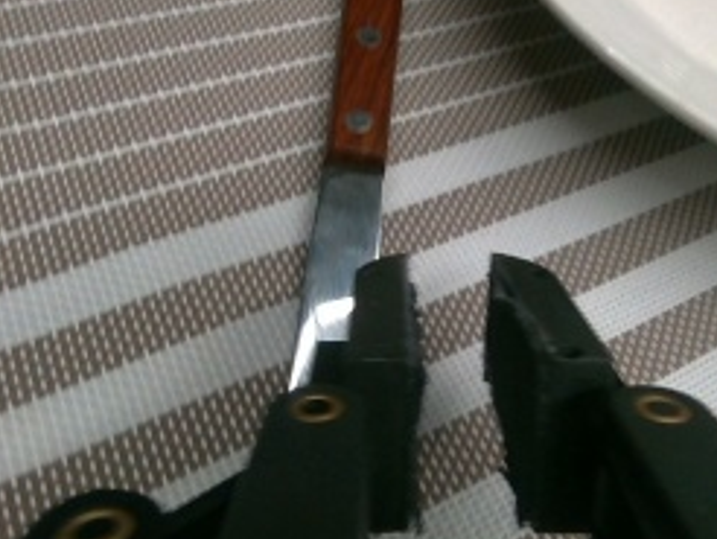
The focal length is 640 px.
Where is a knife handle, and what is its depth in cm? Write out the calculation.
Pixel: (365, 85)
Edge pixels: (342, 39), (397, 45)
Size in pixels = sqrt((397 - 342)^2 + (45 - 39)^2) = 55 px
Physical size: about 1.3 cm
Depth = focal length * physical size / size in pixels = 640 * 1.3 / 55 = 15.1 cm
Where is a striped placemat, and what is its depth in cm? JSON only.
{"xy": [103, 50], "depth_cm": 14.7}
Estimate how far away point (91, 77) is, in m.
0.14
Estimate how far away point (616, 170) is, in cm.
15.3
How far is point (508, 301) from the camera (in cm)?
8.9
